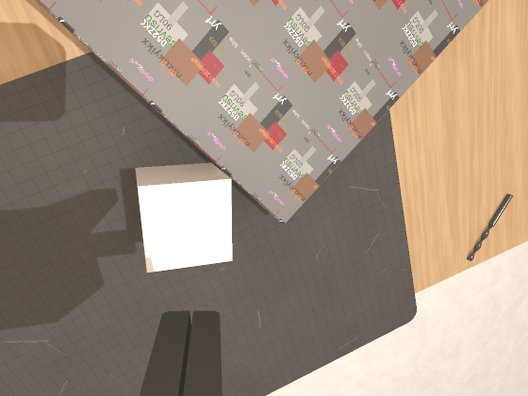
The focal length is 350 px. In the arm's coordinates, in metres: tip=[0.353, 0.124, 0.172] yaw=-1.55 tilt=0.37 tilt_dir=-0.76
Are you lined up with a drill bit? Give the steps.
Drill bit: at (491, 224)
Where the gripper would land: (160, 209)
Error right in the image ≈ 0.298 m
Error up in the image ≈ -0.060 m
Image right, in the arm's axes = (cos(yaw), sin(yaw)) = (cos(-1.55), sin(-1.55)) = (0.021, -1.000)
Image up, in the arm's axes = (-sin(yaw), cos(yaw)) = (1.000, 0.021)
Move = error right × image right + error up × image up = 0.298 × (0.021, -1.000) + (-0.060) × (1.000, 0.021) = (-0.054, -0.299) m
New position = tip + move = (0.353, 0.124) + (-0.054, -0.299) = (0.299, -0.175) m
Distance to move = √((-0.054)² + (-0.299)²) = 0.304 m
Lined up (within 0.02 m)? 0.304 ≥ 0.02, so no
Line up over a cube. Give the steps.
Cube: at (185, 215)
Where the gripper would land: (160, 209)
Error right in the image ≈ 0.012 m
Error up in the image ≈ -0.004 m
Image right, in the arm's axes = (cos(yaw), sin(yaw)) = (cos(-1.55), sin(-1.55)) = (0.021, -1.000)
Image up, in the arm's axes = (-sin(yaw), cos(yaw)) = (1.000, 0.021)
Move = error right × image right + error up × image up = 0.012 × (0.021, -1.000) + (-0.004) × (1.000, 0.021) = (-0.004, -0.012) m
New position = tip + move = (0.353, 0.124) + (-0.004, -0.012) = (0.349, 0.112) m
Distance to move = √((-0.004)² + (-0.012)²) = 0.013 m
Already lined up (within 0.02 m)? 0.013 < 0.02, so yes
